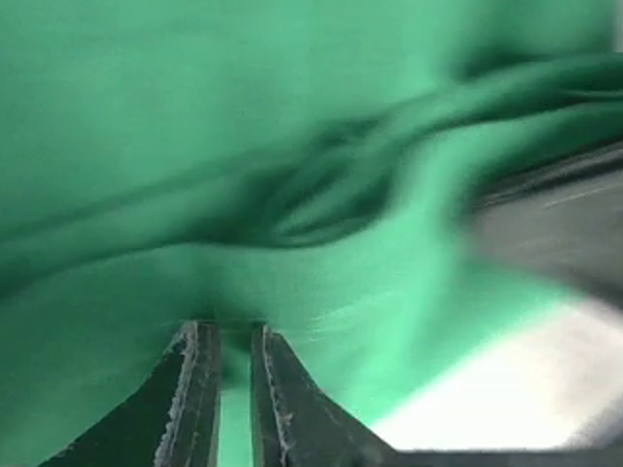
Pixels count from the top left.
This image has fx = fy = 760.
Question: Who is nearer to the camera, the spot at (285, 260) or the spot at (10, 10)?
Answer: Closer: the spot at (10, 10)

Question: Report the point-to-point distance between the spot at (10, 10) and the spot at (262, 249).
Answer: About 2.5 inches, straight-line.

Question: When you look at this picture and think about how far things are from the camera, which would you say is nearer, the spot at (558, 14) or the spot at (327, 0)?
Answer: That's the spot at (327, 0).

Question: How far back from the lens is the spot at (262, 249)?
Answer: That's 5.8 inches.

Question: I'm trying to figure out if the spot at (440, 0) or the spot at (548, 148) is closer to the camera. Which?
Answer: It looks like the spot at (440, 0) is nearer.

